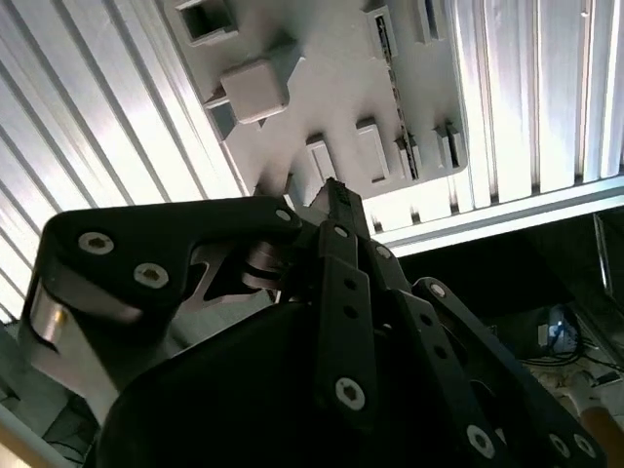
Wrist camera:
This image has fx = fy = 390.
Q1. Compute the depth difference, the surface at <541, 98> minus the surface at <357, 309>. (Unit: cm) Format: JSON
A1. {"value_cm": 24.3}

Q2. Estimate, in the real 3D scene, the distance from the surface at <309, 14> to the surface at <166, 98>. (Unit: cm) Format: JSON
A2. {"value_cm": 14.5}

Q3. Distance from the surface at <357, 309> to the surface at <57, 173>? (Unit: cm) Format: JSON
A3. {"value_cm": 40.5}

